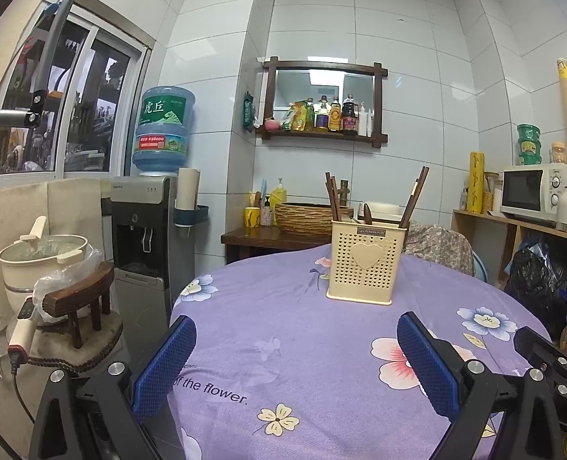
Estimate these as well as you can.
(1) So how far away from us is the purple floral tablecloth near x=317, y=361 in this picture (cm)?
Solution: 27.8 cm
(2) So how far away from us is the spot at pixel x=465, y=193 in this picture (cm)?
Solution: 122.7 cm
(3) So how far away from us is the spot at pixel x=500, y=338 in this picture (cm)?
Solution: 27.6 cm
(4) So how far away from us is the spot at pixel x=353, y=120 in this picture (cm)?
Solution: 124.5 cm
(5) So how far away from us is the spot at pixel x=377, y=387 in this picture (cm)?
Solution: 22.6 cm
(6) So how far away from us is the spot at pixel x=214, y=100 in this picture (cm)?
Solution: 106.7 cm
